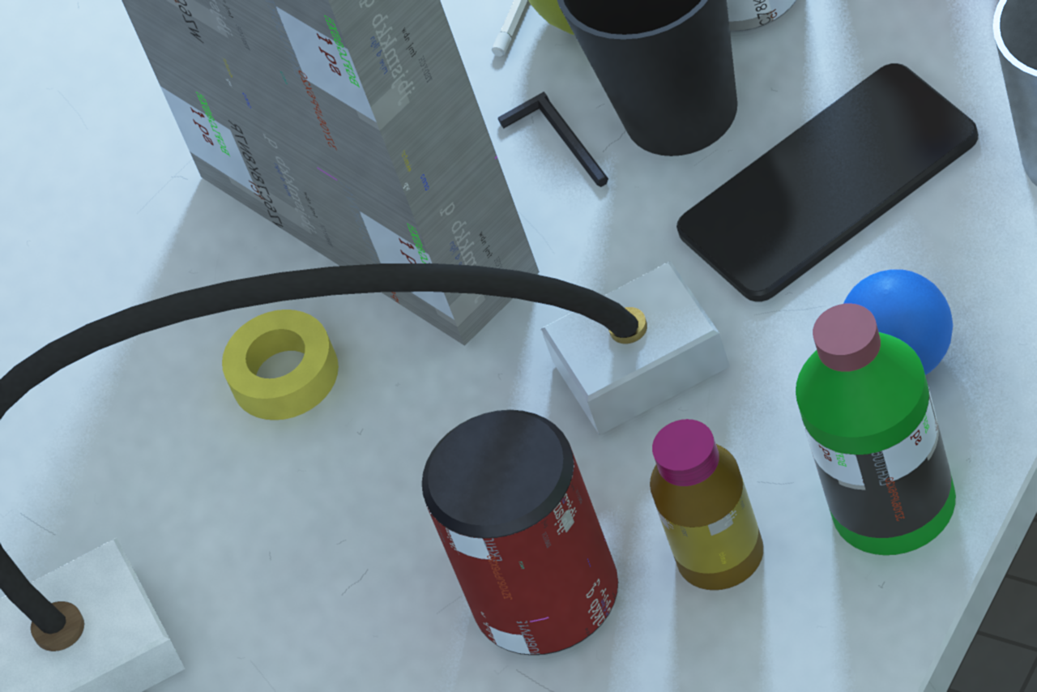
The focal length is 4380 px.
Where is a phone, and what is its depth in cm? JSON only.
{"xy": [826, 181], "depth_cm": 226.7}
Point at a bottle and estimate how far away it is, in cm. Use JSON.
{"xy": [704, 507], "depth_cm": 208.7}
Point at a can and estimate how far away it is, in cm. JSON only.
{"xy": [520, 531], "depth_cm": 205.5}
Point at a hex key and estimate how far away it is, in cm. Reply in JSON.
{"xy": [561, 130], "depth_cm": 233.3}
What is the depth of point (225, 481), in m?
2.249
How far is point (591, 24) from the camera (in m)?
2.291
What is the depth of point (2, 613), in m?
2.191
